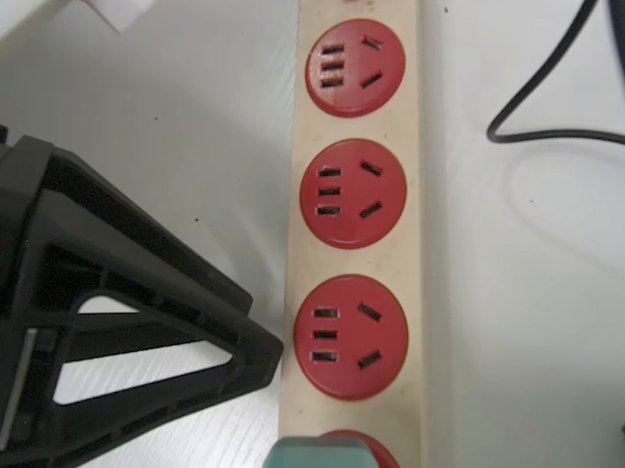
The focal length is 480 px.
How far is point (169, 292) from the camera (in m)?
0.122
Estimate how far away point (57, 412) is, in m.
0.118
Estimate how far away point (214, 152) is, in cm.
22.5
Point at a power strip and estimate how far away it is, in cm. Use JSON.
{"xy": [352, 358], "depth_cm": 15.6}
